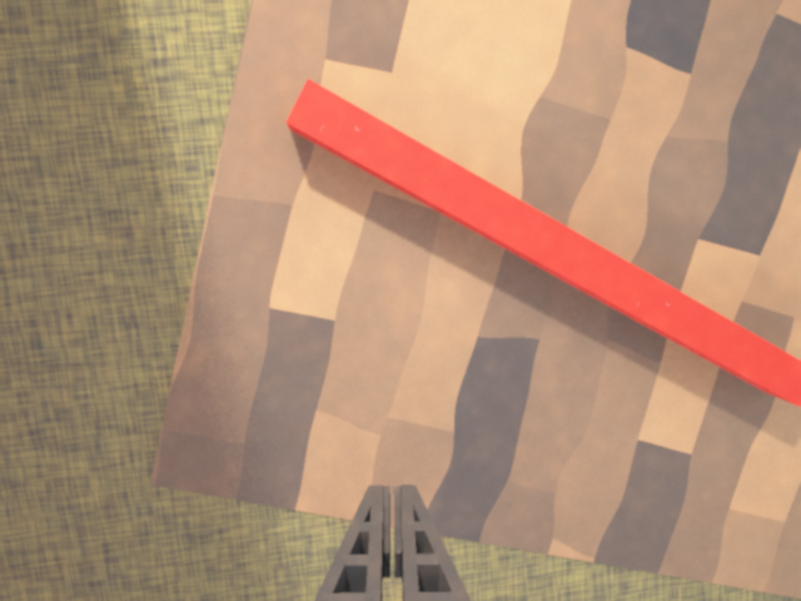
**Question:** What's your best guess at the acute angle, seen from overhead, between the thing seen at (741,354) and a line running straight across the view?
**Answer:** 28°

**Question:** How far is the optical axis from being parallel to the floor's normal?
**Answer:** 11°

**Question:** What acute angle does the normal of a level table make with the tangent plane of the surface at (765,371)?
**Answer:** 90°

